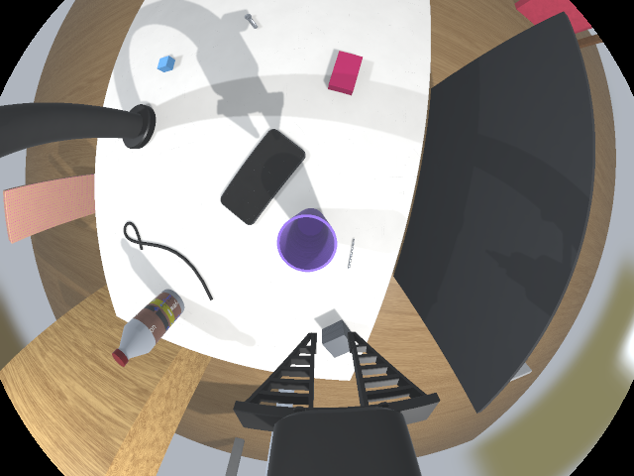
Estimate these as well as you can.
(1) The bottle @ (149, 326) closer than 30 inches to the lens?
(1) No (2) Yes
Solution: (2) Yes
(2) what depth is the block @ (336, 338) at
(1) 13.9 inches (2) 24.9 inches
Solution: (1) 13.9 inches
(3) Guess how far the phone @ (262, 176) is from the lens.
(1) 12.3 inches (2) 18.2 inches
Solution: (1) 12.3 inches
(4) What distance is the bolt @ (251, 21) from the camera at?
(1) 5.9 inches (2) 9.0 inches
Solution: (2) 9.0 inches
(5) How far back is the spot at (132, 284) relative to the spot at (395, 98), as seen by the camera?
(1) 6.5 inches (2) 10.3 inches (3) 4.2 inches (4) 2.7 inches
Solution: (3) 4.2 inches
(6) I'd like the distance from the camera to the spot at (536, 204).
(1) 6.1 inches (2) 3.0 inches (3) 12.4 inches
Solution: (3) 12.4 inches
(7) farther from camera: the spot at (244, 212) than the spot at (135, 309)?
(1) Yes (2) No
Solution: (2) No
